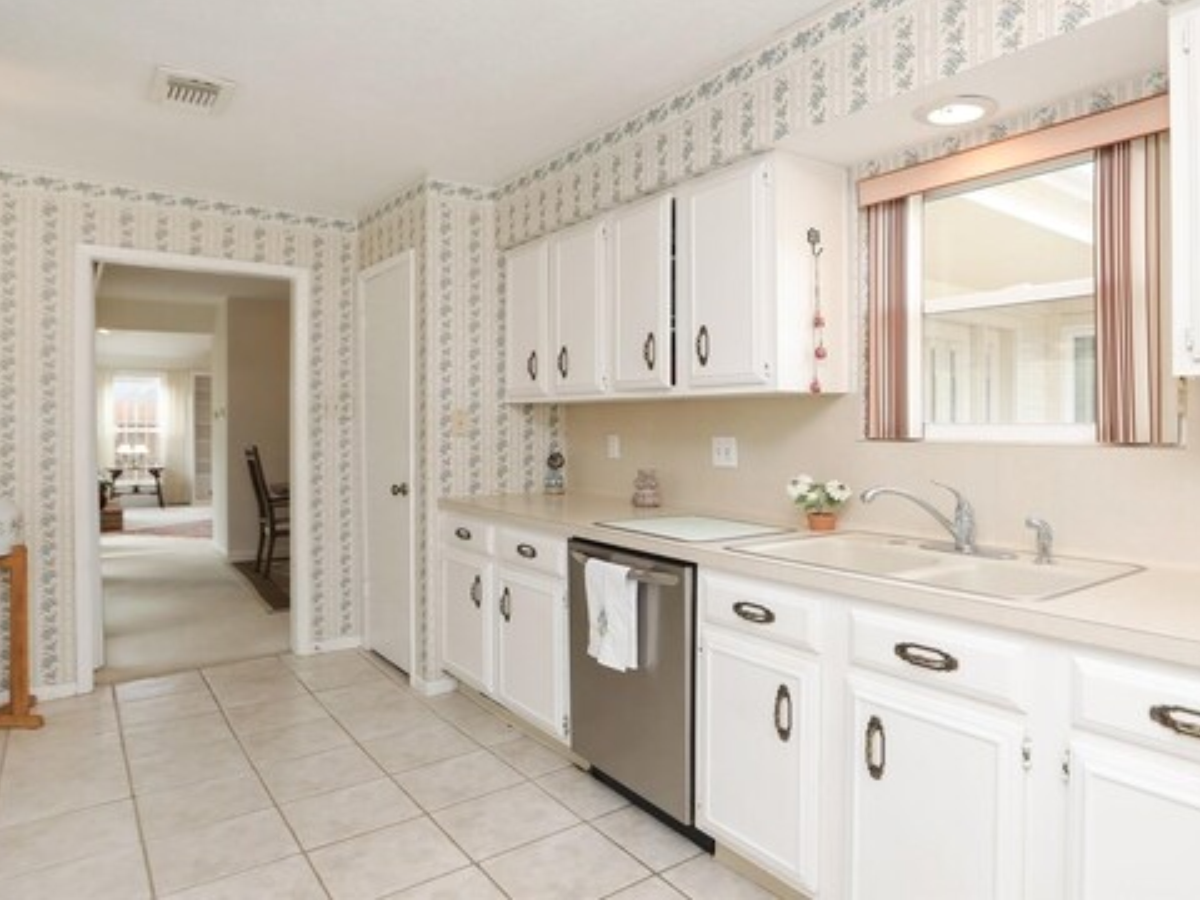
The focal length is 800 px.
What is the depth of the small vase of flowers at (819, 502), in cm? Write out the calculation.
Edges: (786, 492), (852, 492)
True span ≈ 21.1 cm
Span in pixels = 852 - 786 = 66 px
Distance = focal length * true span / span in pixels = 800 * 21.1 / 66 = 255.8 cm
